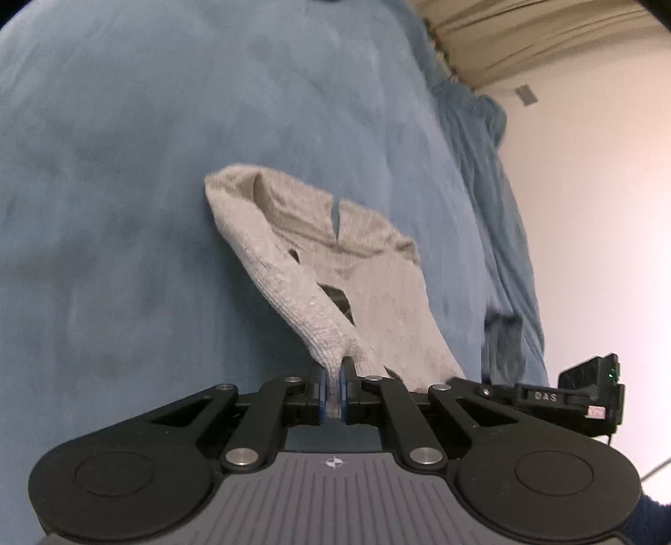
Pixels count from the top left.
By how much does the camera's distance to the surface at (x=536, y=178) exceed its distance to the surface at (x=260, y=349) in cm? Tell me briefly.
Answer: Estimated 88.3 cm.
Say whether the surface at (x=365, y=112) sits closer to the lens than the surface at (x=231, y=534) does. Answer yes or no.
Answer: no
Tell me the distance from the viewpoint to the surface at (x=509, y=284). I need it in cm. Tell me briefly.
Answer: Close to 93.7 cm.
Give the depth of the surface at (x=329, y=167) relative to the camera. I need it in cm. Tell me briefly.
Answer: Looks like 35.2 cm.
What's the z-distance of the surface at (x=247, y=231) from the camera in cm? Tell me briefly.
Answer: 18.3 cm.
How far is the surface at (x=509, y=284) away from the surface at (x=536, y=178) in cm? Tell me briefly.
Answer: Looks like 60.7 cm.
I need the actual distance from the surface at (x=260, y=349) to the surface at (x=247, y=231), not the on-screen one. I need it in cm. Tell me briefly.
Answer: About 10.1 cm, straight-line.
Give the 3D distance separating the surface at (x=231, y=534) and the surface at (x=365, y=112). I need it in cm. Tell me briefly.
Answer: Around 52.6 cm.
